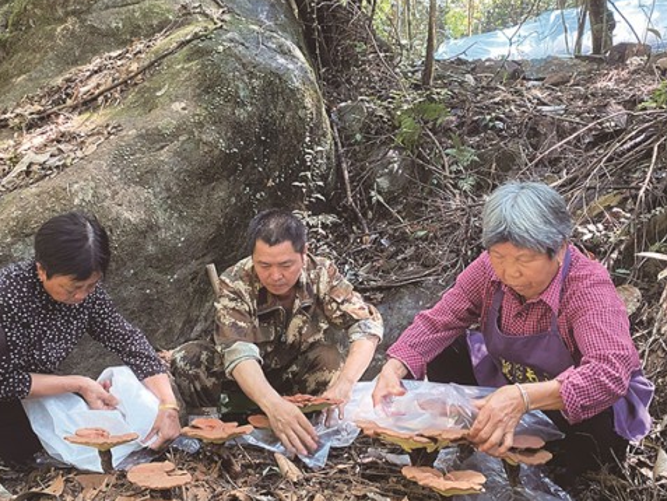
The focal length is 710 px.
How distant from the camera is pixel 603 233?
4.74m

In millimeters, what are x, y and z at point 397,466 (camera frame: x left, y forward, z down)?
(-274, 3072, 924)

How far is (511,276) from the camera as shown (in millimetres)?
2820

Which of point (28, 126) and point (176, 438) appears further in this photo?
point (28, 126)

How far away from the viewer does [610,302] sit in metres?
2.80

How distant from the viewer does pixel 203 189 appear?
4622mm

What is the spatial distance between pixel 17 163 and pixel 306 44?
3.63 m

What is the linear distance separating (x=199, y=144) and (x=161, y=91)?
1.84 ft

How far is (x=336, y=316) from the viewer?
11.8ft

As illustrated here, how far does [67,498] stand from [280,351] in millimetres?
1330

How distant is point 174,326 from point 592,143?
367 cm

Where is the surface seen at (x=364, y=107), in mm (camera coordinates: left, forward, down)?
(-280, 6558, -1312)

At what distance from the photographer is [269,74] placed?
5159 mm

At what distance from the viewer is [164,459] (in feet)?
10.1

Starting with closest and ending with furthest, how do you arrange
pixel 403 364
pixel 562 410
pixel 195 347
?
1. pixel 562 410
2. pixel 403 364
3. pixel 195 347

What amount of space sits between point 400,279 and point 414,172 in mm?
1298

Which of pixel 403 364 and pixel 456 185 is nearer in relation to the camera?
pixel 403 364

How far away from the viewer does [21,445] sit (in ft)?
10.2

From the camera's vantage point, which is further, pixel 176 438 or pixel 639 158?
pixel 639 158

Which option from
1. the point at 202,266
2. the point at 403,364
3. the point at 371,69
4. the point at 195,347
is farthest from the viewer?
the point at 371,69

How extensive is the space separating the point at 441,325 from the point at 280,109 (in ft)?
8.34

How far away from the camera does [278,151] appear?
5201mm

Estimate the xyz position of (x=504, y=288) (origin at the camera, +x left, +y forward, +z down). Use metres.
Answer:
(-0.73, 3.09, 0.16)
